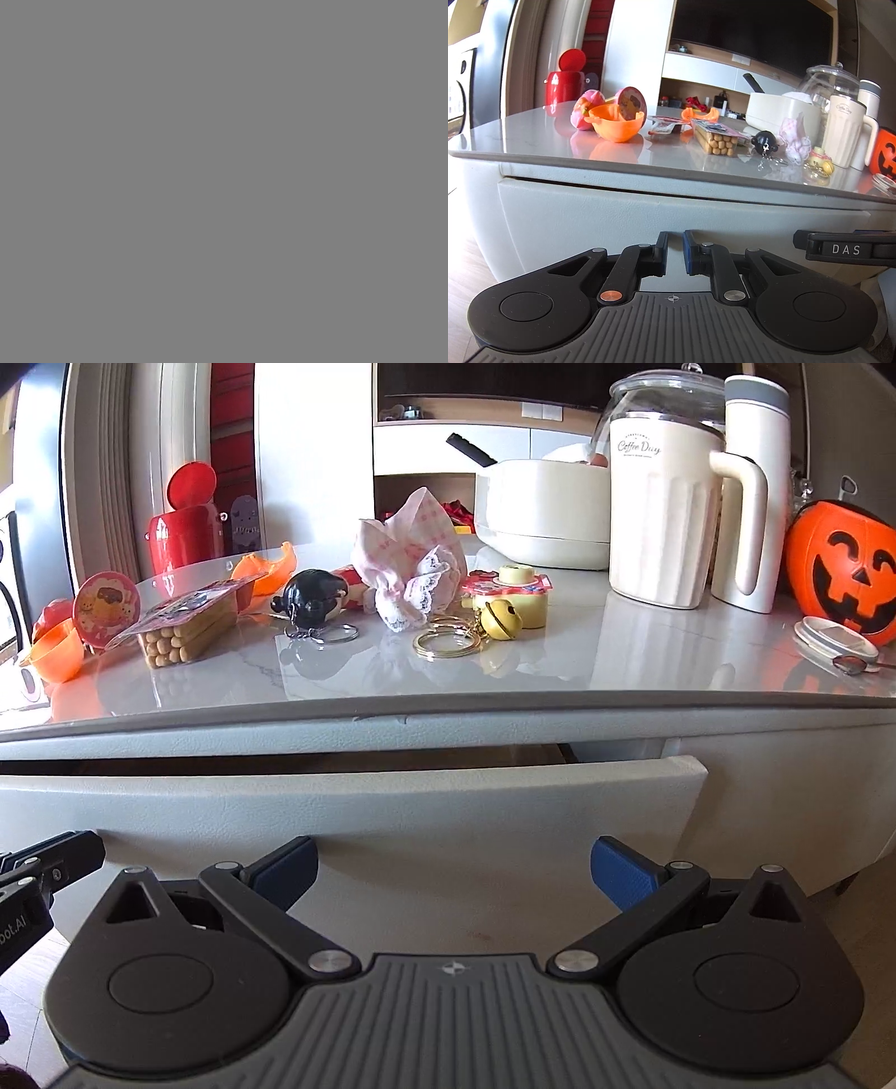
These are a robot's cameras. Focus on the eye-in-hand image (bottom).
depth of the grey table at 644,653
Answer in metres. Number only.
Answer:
0.178
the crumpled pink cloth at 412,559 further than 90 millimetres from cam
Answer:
Yes
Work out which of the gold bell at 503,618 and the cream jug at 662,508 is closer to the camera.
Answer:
gold bell
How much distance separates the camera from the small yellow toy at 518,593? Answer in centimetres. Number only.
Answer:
19.5
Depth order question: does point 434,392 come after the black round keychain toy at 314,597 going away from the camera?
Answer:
Yes
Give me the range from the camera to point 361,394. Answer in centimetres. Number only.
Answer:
106.5
